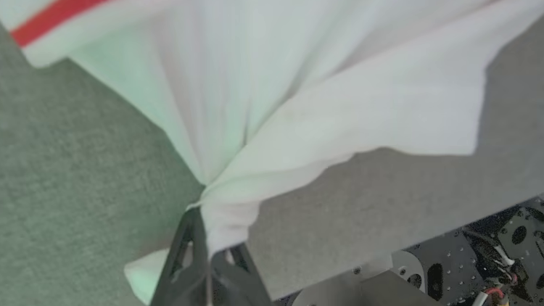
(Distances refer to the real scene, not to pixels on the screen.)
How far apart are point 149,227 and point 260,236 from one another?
0.038 meters

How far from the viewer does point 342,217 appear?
12.8cm

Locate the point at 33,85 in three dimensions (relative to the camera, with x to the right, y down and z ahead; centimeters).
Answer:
(-5.7, -1.7, 7.7)

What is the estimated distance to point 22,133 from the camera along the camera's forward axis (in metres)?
0.080

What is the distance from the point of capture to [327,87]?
9.8cm

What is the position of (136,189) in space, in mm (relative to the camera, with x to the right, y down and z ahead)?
(-39, 10, 97)

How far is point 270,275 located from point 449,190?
7.3cm

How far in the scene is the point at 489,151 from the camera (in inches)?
5.63

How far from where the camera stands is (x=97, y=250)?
9.9 cm

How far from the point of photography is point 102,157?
9.0 centimetres

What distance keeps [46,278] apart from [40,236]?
0.051 ft

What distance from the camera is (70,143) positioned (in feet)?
0.280

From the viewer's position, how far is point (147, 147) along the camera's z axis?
0.304 ft

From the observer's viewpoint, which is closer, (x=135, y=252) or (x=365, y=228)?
(x=135, y=252)

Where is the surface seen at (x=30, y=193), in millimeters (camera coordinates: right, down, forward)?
(-65, 11, 86)

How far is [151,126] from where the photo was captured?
9.1 cm

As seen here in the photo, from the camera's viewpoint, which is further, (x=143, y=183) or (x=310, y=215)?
(x=310, y=215)

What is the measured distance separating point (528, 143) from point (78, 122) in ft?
0.518

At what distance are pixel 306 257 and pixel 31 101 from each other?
0.100 metres

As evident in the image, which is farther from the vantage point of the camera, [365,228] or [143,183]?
[365,228]

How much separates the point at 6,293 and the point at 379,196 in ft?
0.409
